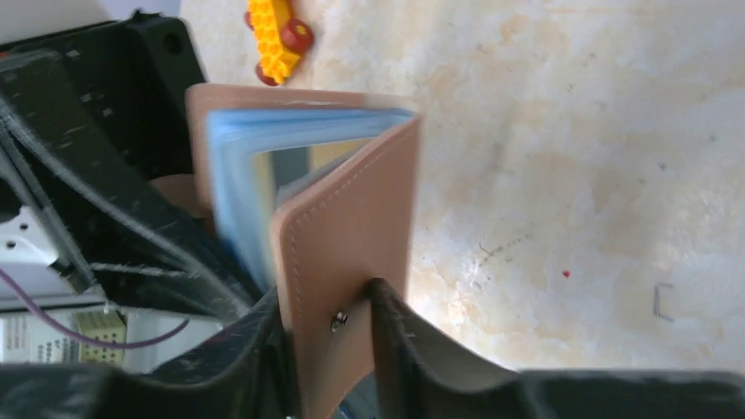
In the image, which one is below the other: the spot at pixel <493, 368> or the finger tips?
the spot at pixel <493, 368>
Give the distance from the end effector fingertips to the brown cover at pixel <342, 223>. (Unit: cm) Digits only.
4.3
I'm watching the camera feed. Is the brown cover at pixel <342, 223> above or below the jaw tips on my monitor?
above
